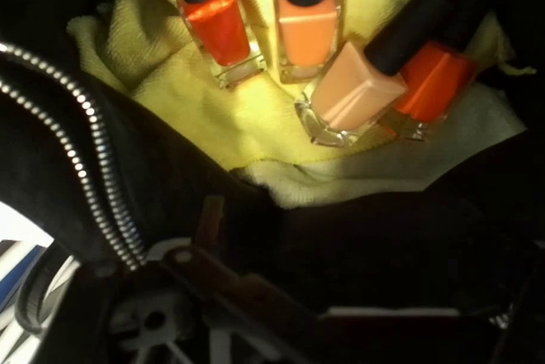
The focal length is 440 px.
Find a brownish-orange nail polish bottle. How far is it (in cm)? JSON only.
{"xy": [356, 89], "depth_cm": 18.8}
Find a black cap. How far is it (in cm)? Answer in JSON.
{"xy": [407, 32], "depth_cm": 17.8}
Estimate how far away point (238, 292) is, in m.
0.09
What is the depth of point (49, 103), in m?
0.12
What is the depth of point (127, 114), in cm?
14.8
